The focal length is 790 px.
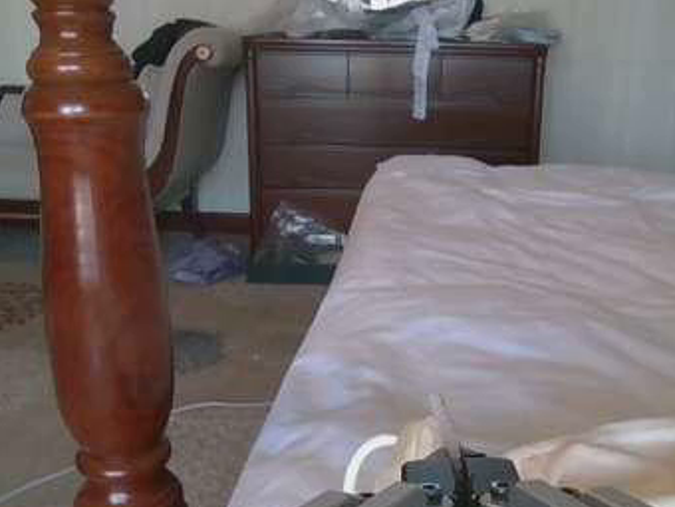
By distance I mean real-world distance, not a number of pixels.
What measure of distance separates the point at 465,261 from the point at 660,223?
1.388 ft

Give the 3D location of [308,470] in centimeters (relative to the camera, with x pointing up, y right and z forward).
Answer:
(-13.2, -1.7, 47.5)

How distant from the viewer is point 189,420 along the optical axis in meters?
1.93

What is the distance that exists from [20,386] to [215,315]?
2.351 feet

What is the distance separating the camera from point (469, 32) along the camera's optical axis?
3102 millimetres

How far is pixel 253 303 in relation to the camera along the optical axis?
9.130 feet

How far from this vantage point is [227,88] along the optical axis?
3.29m

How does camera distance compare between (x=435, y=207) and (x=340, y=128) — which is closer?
(x=435, y=207)

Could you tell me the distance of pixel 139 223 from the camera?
636mm

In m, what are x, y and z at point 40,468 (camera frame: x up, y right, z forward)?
(-0.455, -0.623, 1.692)

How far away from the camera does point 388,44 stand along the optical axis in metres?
3.05

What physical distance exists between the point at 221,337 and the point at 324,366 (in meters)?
1.85

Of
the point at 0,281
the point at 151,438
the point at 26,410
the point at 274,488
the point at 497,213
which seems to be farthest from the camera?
the point at 0,281

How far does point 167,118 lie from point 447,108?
1.06 m

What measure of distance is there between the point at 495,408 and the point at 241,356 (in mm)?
1820

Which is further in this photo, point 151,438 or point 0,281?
point 0,281

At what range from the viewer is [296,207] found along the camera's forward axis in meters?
3.24

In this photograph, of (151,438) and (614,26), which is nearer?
(151,438)

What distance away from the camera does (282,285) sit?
2.99 metres

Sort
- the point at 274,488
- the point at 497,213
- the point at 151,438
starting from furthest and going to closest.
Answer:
1. the point at 497,213
2. the point at 151,438
3. the point at 274,488

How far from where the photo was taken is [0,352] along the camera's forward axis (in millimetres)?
2309

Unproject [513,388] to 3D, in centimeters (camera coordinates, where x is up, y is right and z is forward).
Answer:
(-10.4, 13.5, 58.7)

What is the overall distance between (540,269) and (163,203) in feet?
8.29
